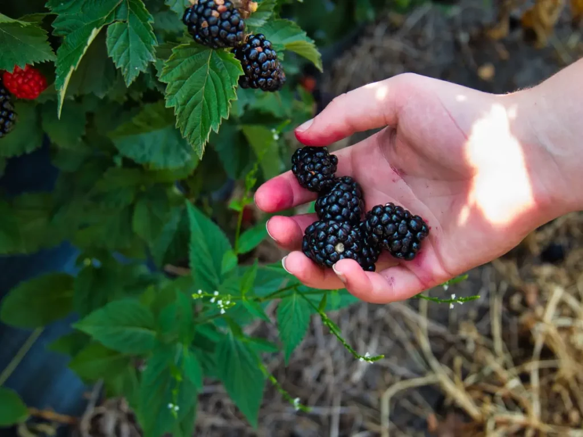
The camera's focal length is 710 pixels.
The z-distance from the camera to the blackberry @ (395,230) is 0.348 m.
The spot at pixel (41,312) lies at roughly 0.447 m from the camera.
Of the spot at pixel (47,313) and the spot at pixel (329,115), the one in front from the camera's view is the spot at pixel (329,115).
A string stretched from the spot at pixel (337,130) to the blackberry @ (395,230) would measure 0.058 m.
The spot at pixel (337,130) is at a depth of 0.358 m.
The spot at pixel (41,312) and the spot at pixel (47,313) sit about 0.004 m from each other.
